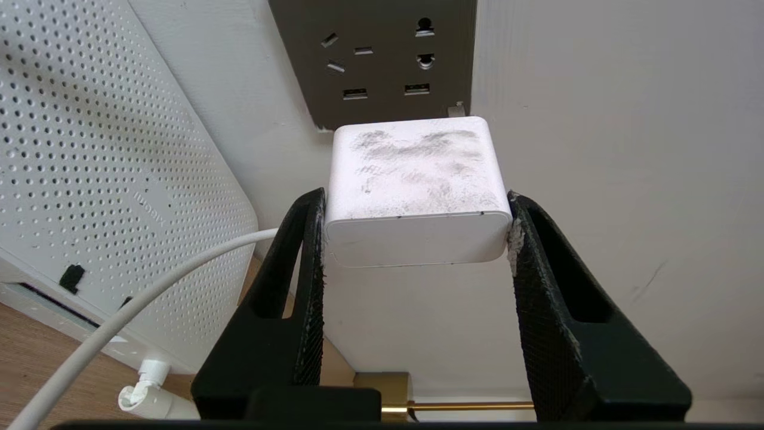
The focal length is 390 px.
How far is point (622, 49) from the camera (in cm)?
16.5
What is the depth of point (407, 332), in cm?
50.8
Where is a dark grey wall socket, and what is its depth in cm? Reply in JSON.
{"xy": [380, 51], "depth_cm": 16.4}
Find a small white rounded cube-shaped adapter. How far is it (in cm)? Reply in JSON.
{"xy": [418, 206], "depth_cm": 12.0}
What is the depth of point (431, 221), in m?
0.12
